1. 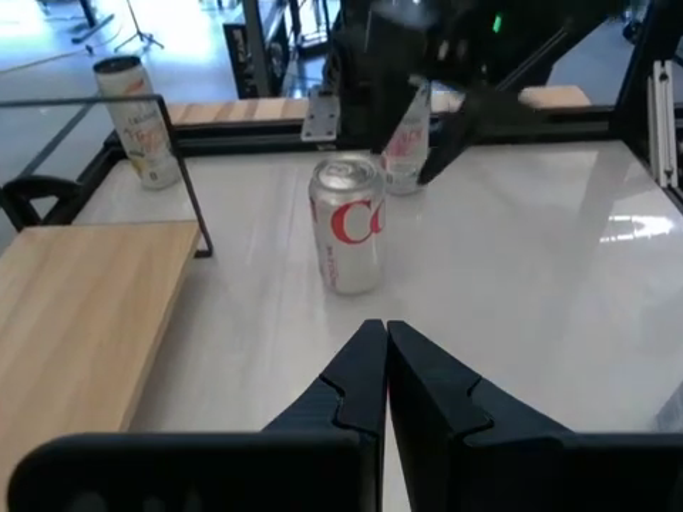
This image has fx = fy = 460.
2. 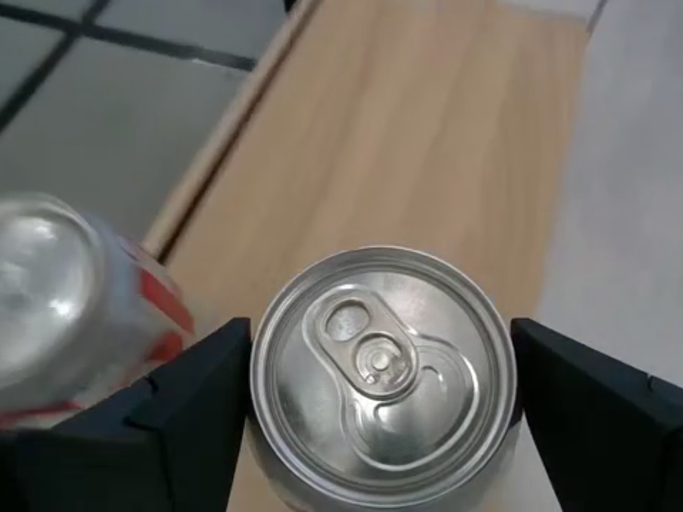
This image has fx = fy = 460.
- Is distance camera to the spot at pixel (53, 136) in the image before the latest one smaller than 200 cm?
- No
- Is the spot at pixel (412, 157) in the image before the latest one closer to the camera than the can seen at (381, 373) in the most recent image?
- No
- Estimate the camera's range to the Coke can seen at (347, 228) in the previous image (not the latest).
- 38.3 cm
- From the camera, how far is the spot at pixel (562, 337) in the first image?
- 40.1 cm
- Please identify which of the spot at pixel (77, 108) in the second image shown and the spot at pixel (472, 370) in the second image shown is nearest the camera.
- The spot at pixel (472, 370) in the second image shown
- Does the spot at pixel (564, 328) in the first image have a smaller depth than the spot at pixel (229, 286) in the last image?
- No
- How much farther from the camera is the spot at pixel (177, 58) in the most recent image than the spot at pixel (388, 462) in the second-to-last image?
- 133.9 cm
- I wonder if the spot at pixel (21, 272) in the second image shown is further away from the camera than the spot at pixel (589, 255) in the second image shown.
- No
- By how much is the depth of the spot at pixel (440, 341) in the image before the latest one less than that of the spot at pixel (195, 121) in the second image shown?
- 108.9 cm
